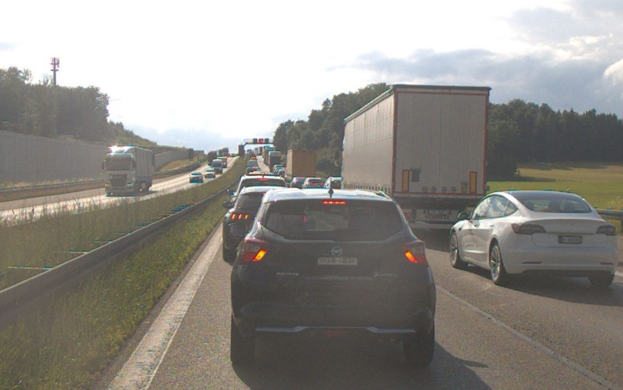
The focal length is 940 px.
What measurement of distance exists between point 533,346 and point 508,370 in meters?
1.33

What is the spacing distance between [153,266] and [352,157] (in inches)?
896

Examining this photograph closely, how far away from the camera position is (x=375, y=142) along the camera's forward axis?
96.7ft

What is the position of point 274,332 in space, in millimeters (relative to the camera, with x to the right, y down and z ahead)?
(-287, 1023, 7337)

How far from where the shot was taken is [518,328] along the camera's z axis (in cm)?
1041

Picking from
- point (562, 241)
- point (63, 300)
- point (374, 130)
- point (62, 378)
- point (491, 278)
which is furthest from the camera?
point (374, 130)

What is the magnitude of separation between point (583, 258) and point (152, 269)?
6.36m

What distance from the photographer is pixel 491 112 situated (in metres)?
24.9

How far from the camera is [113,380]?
735cm

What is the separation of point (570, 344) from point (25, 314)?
525 cm

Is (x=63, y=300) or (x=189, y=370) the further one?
(x=63, y=300)

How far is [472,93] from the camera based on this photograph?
25262 millimetres

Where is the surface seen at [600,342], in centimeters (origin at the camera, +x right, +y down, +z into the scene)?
(288, 140, 952)

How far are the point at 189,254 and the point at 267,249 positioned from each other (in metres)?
11.5

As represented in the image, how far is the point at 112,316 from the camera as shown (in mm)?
9143

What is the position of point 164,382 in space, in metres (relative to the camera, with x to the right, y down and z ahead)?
(-1.14, 1.37, 7.27)

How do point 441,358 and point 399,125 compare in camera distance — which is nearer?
point 441,358

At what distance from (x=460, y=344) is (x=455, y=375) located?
1.55 meters

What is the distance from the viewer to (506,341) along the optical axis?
31.1 ft

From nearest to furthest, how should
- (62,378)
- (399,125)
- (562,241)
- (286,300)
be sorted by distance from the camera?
(62,378) < (286,300) < (562,241) < (399,125)

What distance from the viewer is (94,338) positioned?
27.7 ft

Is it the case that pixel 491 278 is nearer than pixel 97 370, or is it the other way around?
pixel 97 370

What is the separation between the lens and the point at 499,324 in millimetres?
10706
